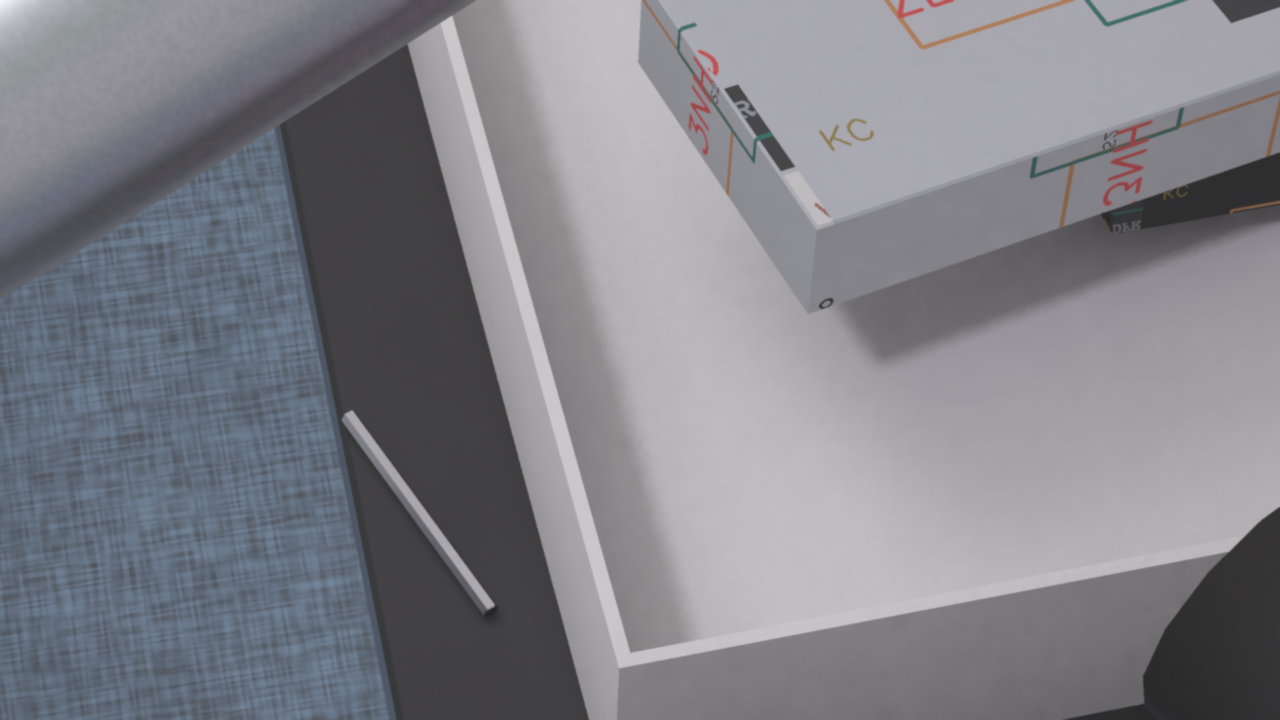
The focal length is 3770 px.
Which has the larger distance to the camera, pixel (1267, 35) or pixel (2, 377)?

Pixel (2, 377).

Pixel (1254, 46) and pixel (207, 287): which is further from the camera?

Pixel (207, 287).

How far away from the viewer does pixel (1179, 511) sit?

112.5 cm.

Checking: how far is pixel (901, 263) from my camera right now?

108.6 cm.

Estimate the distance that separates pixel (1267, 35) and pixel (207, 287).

114.7 cm.

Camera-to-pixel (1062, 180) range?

109.3 cm.

